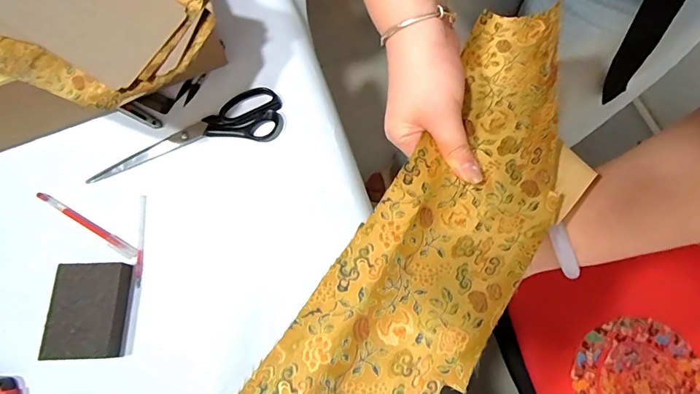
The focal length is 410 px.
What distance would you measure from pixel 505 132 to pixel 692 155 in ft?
0.41

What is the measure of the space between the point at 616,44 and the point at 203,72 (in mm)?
487

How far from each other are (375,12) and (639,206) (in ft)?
0.81

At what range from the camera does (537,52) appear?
1.182 ft

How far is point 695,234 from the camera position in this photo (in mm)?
292

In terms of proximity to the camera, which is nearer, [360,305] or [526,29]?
[360,305]

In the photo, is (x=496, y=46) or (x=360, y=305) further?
(x=496, y=46)

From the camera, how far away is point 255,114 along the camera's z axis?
20.43 inches

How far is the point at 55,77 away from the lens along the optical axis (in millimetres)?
428

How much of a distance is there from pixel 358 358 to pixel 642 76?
0.47 m

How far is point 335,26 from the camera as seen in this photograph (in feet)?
4.97

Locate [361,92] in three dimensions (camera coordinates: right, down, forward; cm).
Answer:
(3.7, -34.2, 134.5)

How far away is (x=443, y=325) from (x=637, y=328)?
0.62 m

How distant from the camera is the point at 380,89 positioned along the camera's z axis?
4.355ft

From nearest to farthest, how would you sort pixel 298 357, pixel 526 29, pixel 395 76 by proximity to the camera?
pixel 298 357 → pixel 395 76 → pixel 526 29

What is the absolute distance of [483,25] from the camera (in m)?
0.40

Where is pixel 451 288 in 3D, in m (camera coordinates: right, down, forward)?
(0.074, 0.067, 0.300)

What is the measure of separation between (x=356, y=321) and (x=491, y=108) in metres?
0.22

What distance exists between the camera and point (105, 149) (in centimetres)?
51.2

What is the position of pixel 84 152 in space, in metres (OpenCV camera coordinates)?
(-0.331, -0.055, 0.513)

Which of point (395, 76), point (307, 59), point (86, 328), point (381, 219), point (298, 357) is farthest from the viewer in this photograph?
point (307, 59)

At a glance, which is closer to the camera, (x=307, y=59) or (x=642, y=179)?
(x=642, y=179)

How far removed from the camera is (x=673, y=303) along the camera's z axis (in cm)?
72.1
